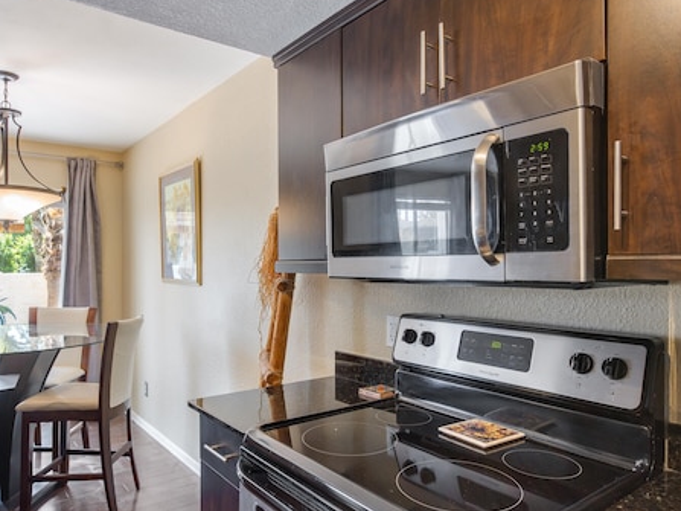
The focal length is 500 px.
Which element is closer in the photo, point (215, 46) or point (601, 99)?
point (601, 99)

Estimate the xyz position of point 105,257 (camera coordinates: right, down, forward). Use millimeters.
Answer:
(-2190, 19, 4587)

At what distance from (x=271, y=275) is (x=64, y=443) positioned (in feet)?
6.82

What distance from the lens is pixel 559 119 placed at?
0.92 meters

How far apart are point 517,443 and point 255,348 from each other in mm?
1632

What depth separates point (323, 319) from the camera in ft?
6.84

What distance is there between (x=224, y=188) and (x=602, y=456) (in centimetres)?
233

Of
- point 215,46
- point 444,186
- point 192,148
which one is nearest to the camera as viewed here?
point 444,186

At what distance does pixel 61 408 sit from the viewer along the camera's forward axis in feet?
8.61

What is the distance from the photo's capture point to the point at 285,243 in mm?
1770

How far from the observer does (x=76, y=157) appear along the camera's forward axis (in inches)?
173

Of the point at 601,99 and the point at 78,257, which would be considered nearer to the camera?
the point at 601,99

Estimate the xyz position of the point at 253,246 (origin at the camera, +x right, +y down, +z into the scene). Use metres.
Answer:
(-0.45, -0.04, 2.58)

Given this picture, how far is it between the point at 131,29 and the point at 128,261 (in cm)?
264

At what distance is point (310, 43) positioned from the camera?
1.64 meters

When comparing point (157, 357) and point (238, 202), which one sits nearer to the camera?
point (238, 202)

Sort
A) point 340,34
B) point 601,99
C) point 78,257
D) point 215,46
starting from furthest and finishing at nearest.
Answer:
1. point 78,257
2. point 215,46
3. point 340,34
4. point 601,99

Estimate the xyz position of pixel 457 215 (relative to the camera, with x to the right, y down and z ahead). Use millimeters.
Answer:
(258, -86, 1106)

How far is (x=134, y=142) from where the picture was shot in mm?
4322

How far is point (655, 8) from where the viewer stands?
0.84 metres

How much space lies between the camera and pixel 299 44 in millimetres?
1683

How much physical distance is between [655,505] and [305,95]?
1.42 m

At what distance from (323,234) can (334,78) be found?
18.7 inches
